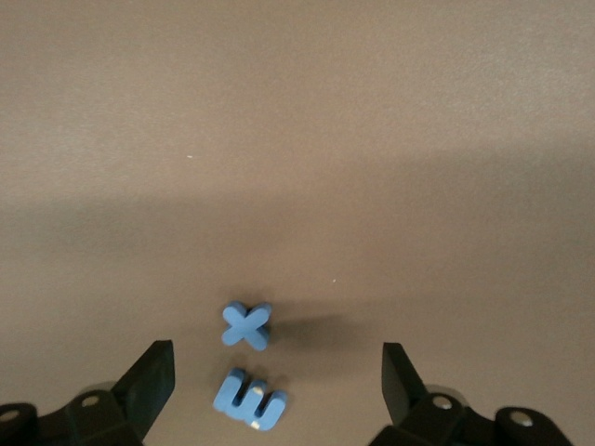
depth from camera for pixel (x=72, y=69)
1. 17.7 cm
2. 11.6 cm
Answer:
1. 17.7 cm
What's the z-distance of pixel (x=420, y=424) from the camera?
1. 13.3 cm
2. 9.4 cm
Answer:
2. 9.4 cm
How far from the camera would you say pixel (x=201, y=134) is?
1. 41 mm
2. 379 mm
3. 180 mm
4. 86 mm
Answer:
3. 180 mm
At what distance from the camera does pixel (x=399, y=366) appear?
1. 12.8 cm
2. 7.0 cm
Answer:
1. 12.8 cm
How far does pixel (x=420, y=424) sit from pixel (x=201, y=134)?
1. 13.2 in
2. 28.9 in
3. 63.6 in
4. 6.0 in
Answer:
4. 6.0 in
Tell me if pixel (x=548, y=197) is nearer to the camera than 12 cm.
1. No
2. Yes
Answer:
1. No
